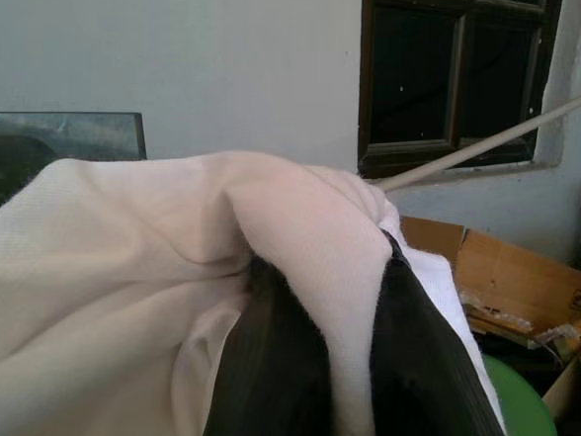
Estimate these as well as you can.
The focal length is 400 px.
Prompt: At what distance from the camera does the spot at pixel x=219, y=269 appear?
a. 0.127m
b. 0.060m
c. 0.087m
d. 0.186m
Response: c.

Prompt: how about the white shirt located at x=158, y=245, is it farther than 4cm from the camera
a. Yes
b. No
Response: a.

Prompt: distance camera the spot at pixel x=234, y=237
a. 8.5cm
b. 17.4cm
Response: a.

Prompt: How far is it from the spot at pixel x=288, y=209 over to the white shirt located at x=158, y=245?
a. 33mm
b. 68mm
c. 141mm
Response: a.

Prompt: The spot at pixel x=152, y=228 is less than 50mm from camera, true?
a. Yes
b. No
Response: b.

